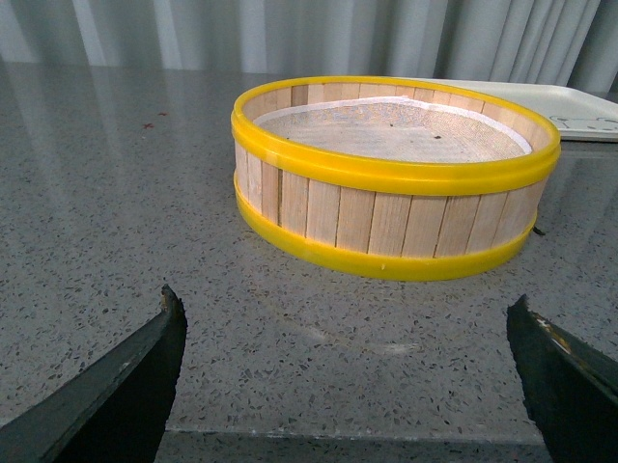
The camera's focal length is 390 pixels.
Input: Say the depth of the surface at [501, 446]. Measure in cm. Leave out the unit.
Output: 13.5
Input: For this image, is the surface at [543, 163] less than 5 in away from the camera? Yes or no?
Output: No.
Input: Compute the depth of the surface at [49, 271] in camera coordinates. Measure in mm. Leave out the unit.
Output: 207
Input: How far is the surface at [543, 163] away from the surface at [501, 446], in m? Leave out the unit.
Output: 0.144
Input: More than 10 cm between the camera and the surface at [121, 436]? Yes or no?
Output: No.
